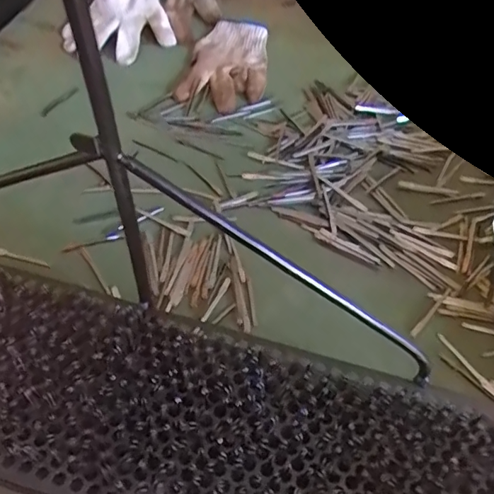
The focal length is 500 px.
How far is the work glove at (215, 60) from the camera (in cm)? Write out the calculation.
Edge pixels: (174, 90), (264, 90)
Physical size ≈ 12.2 cm
Apparent size = 264 - 174 = 90 px
Depth = focal length · physical size / apparent size = 500 · 12.2 / 90 = 67.8 cm
